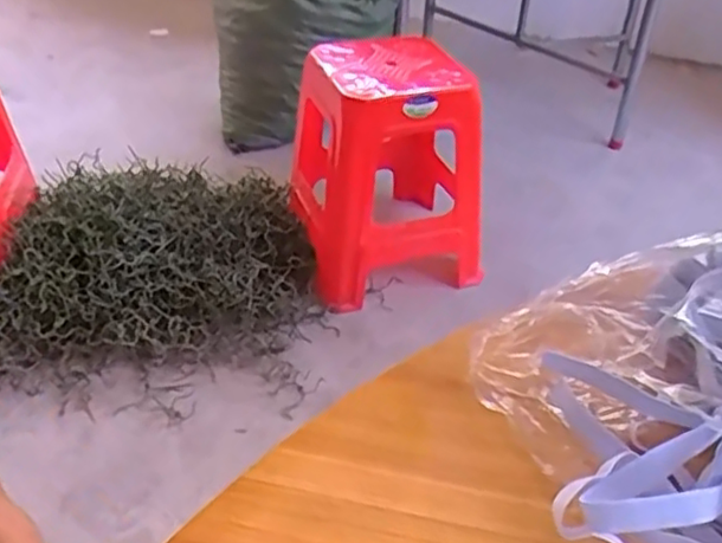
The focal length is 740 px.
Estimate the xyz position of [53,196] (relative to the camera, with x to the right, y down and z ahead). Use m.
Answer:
(-0.643, -0.156, 1.555)

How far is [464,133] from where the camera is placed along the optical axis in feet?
4.828

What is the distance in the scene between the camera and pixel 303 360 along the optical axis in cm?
146.5

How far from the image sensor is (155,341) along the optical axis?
1.419 meters

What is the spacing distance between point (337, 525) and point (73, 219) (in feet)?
4.400

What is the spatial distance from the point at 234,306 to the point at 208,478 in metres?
0.366

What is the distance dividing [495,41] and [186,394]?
1741 millimetres

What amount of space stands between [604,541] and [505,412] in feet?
0.269

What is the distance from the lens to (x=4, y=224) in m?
1.489

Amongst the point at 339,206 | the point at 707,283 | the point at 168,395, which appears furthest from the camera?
the point at 339,206

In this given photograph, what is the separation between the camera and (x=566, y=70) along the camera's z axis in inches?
91.79

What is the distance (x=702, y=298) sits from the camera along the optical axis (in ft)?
1.144

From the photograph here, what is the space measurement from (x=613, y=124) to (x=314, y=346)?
1.255 meters

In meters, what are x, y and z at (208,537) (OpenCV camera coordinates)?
(-0.064, 0.112, 0.312)

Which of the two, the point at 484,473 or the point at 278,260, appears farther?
the point at 278,260

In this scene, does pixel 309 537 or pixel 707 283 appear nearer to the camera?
pixel 309 537

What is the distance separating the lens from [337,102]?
1450 millimetres

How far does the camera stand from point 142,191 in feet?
5.283

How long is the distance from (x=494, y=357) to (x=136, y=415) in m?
1.054

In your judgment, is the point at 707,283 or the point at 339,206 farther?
the point at 339,206

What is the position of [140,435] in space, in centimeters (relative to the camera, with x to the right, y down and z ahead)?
(-38.4, 28.6, 129.2)

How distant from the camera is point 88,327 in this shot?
140.8cm

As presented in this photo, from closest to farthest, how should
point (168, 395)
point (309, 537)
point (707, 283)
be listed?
point (309, 537) → point (707, 283) → point (168, 395)
